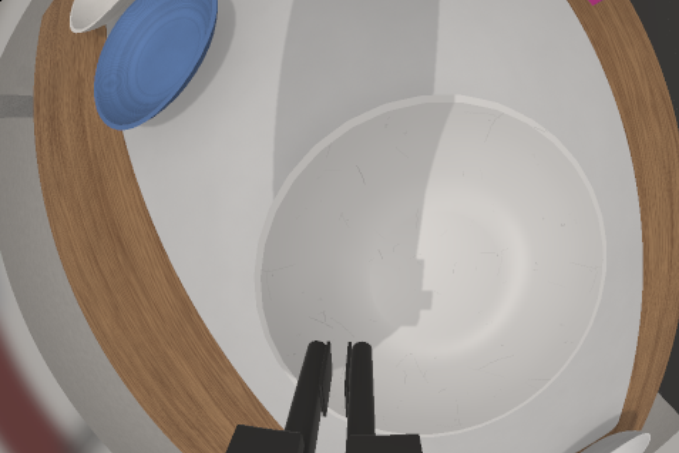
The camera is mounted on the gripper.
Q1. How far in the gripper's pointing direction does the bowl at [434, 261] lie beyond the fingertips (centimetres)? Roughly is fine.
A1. Around 4 centimetres.

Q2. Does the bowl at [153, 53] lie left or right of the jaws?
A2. Left.

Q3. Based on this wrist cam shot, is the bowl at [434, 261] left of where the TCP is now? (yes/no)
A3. No.

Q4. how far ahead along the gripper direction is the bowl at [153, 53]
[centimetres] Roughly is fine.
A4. Around 5 centimetres.

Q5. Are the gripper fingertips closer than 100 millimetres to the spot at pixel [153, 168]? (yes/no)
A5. No.

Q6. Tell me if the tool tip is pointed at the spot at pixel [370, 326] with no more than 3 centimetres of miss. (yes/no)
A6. Yes.

